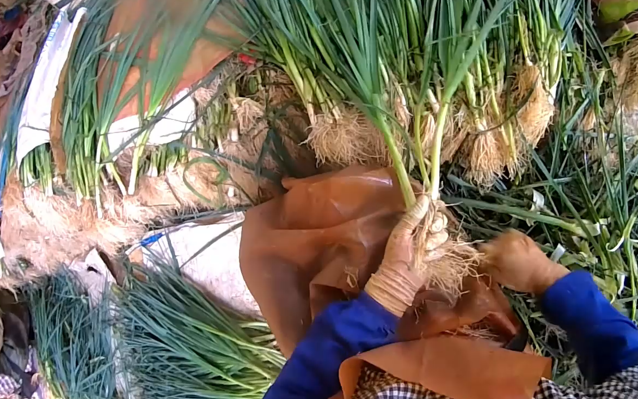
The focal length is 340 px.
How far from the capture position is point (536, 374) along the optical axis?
9.25 inches

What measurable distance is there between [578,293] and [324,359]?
1.176 feet

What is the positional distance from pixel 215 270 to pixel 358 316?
67.2cm

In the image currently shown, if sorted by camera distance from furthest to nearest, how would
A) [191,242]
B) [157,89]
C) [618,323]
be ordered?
[191,242] > [157,89] > [618,323]

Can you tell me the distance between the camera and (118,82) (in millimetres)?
649

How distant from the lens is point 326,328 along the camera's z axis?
415 millimetres

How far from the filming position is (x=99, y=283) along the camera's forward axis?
1.20m

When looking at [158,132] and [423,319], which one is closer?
[423,319]

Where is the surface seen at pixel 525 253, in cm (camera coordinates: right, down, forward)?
(29.4, 7.5, 40.9)

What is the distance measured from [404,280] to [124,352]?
1.26m

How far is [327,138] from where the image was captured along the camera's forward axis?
528mm

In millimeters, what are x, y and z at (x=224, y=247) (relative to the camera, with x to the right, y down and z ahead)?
(-282, 136, 955)

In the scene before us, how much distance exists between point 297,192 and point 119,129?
49.4 cm

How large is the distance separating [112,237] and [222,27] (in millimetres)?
559

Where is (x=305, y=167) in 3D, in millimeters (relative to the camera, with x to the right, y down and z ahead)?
(-30, -69, 721)

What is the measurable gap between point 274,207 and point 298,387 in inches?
12.82

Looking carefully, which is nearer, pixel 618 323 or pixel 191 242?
pixel 618 323

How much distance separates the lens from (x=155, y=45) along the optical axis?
67.0cm

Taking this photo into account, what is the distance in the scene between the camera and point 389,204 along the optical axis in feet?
1.55

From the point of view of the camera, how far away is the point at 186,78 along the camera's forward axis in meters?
0.70

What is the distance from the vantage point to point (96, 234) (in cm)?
70.6

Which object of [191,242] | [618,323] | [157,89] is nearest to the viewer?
[618,323]
